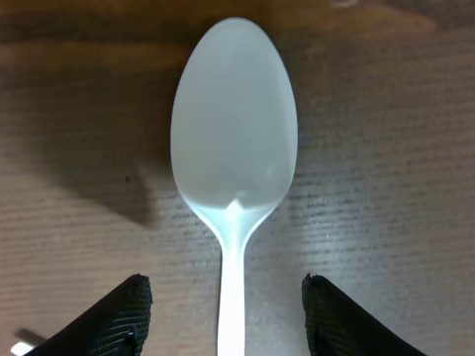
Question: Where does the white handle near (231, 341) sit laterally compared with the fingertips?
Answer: right 0.4 centimeters

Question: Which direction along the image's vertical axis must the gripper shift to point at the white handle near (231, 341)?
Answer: down

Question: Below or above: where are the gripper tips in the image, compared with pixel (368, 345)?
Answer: above

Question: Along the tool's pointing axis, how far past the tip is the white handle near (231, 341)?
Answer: 2.5 centimeters

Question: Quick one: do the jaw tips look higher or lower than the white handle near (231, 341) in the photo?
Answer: higher

